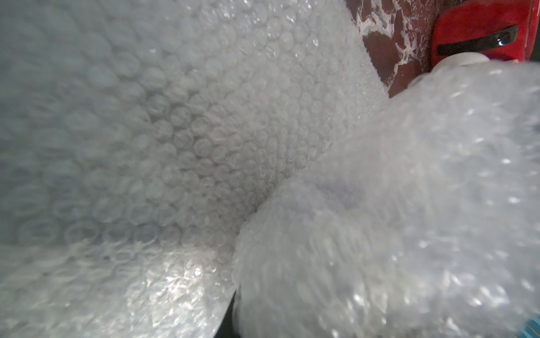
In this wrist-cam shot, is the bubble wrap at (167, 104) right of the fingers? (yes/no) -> no
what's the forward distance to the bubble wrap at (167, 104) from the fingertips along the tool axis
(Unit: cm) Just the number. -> 2.5
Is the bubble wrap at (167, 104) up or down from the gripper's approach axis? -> up
